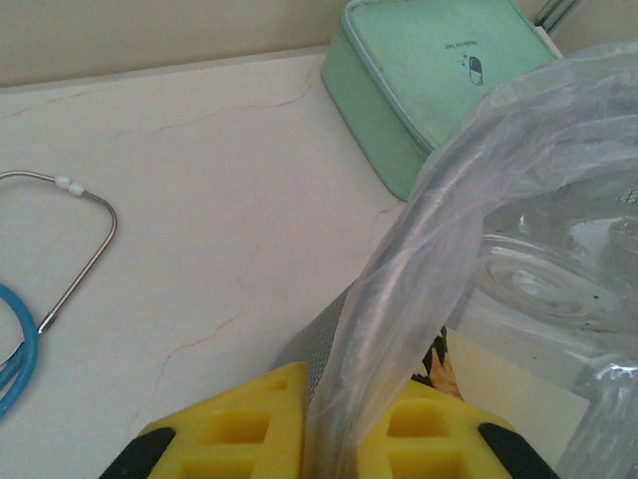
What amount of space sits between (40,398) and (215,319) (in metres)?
0.138

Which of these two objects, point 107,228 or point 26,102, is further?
point 26,102

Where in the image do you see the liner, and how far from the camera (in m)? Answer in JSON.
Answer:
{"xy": [344, 399], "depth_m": 0.067}

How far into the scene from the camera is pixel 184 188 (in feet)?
1.261

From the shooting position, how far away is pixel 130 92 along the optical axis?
40.8cm

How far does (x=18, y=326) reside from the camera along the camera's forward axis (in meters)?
0.302

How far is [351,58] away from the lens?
1.368 ft

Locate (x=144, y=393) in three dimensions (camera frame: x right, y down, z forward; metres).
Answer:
(-0.139, 0.123, 0.309)

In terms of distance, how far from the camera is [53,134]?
1.214 feet

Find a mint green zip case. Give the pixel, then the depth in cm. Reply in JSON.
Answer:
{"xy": [429, 79], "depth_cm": 40.7}

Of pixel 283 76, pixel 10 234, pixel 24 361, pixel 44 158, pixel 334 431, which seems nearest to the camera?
pixel 334 431

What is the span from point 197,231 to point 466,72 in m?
0.334

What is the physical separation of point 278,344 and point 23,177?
27.4 cm

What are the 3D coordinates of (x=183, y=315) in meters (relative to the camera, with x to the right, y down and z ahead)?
(-0.118, 0.067, 0.339)

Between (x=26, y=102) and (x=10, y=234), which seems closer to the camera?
(x=10, y=234)

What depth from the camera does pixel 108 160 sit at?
1.229ft

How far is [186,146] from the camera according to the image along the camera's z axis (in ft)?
1.320

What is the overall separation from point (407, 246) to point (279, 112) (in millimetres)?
403

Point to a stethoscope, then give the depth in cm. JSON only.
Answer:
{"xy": [92, 263], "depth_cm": 33.3}

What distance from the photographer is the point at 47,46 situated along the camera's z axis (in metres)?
0.376
